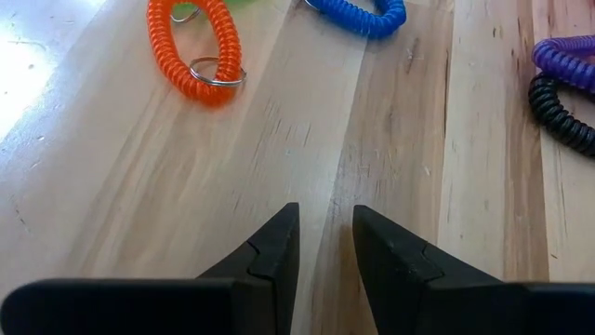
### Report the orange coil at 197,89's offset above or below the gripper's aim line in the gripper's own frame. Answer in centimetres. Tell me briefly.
Move the gripper 4.3 cm up.

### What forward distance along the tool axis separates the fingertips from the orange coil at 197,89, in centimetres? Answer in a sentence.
Measured along the approach axis, the fingertips are short of the orange coil at 197,89 by 3.7 cm.

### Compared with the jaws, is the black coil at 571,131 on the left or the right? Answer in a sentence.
Measured against the claw, the black coil at 571,131 lies right.

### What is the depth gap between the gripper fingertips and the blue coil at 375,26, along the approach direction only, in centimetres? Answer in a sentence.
The axial distance from the jaws to the blue coil at 375,26 is 6.7 cm.

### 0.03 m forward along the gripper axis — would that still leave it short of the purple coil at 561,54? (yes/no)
yes

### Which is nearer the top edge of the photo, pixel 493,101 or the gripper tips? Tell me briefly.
Pixel 493,101 is nearer the top of the photo than the gripper tips.

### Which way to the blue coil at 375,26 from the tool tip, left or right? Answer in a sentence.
With the gripper as reference, the blue coil at 375,26 sits to the right.

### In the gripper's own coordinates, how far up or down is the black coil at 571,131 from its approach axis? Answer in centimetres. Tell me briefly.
Move 2.6 cm up.

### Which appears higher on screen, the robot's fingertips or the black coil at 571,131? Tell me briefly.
The black coil at 571,131 is higher in the picture.

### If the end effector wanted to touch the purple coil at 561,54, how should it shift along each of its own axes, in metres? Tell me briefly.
Shift 0.109 m right, 0.058 m up and 0.049 m forward.

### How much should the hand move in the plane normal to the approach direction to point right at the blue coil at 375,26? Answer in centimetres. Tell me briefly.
Move 2.7 cm right and 7.1 cm up.

